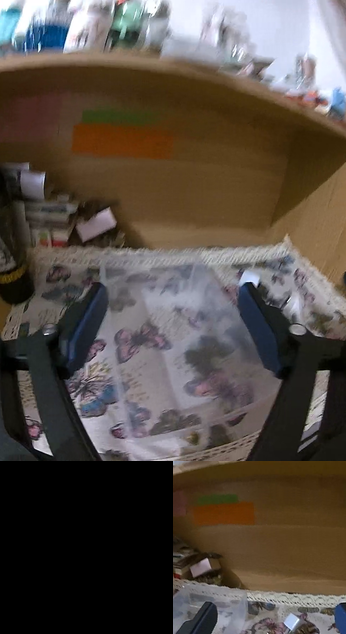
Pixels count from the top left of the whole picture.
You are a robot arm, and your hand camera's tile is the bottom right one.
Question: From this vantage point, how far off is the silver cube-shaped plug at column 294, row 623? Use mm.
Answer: 298 mm

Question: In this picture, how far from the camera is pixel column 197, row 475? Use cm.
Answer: 31.4 cm

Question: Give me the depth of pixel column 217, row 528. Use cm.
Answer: 50.7 cm

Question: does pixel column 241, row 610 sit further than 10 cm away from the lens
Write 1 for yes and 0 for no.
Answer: 1

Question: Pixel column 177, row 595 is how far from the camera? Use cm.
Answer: 33.6 cm

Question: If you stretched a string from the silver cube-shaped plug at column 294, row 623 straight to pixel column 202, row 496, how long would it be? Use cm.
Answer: 44.3 cm

